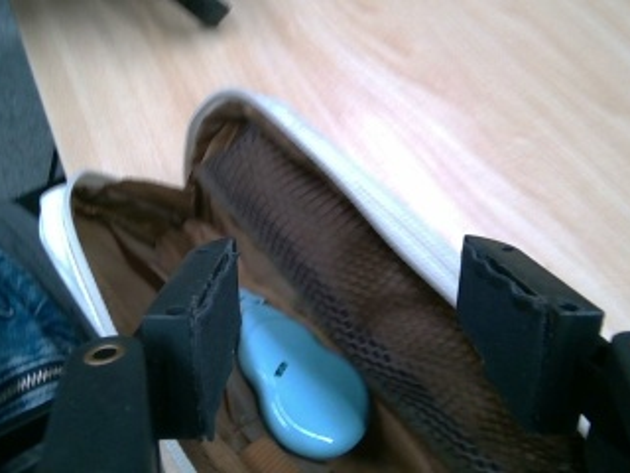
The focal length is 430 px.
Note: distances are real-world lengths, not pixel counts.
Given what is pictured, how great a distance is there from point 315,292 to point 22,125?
3.977 ft

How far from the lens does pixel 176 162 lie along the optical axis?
277 mm

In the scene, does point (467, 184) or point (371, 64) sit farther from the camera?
point (371, 64)

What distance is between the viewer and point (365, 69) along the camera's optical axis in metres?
0.31

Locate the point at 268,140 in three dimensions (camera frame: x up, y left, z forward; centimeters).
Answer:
(3.9, 1.9, 17.4)

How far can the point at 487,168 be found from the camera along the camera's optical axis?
0.28 metres

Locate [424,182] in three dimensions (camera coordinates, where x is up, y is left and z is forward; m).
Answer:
(0.034, -0.069, 0.273)

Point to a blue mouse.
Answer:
(298, 381)

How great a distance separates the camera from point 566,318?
0.07 m

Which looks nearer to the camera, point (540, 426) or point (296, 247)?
point (540, 426)

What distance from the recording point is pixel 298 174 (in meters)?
0.17

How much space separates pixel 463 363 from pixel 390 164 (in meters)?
0.16

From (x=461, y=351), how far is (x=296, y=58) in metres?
0.25

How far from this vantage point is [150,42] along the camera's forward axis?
322 millimetres

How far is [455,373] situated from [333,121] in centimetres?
19.6

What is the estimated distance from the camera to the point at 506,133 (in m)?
0.29

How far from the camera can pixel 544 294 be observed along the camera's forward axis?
74 mm

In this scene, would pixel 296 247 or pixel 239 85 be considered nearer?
pixel 296 247
